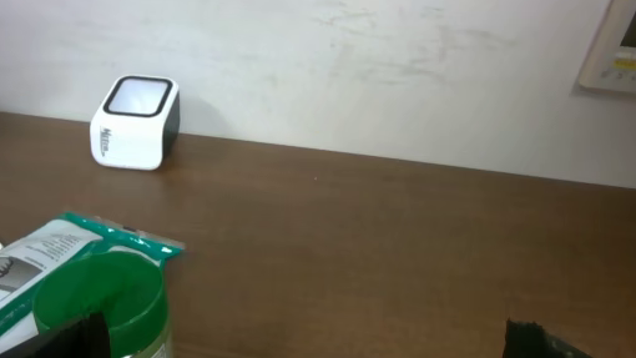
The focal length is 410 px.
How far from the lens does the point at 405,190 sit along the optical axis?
54.5 centimetres

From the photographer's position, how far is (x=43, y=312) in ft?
0.630

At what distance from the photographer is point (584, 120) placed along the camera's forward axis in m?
0.599

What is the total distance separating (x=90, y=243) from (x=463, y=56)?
1.659 ft

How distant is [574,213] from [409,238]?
258mm

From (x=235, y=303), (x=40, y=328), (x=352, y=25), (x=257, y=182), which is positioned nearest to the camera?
(x=40, y=328)

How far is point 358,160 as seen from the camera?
616mm

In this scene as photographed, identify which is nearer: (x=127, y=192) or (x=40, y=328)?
(x=40, y=328)

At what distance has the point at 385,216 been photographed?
1.575ft

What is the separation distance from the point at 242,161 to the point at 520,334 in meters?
0.502

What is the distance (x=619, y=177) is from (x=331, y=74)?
0.467 metres

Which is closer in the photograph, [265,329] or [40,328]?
[40,328]

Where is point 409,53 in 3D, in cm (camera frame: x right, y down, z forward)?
(12.4, -17.1, 56.5)

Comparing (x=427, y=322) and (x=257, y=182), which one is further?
(x=257, y=182)

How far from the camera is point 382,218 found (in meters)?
0.476

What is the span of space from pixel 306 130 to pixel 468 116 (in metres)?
0.238

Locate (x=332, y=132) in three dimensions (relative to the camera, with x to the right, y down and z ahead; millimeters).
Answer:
(21, -70, 623)

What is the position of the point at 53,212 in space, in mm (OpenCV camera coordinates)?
(-278, 35, 406)

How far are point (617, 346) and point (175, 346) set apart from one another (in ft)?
1.171

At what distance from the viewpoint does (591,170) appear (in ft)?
2.078

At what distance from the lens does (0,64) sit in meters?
0.595

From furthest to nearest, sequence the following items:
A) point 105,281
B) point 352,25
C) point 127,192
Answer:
point 352,25 > point 127,192 > point 105,281

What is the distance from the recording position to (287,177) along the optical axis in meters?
0.538
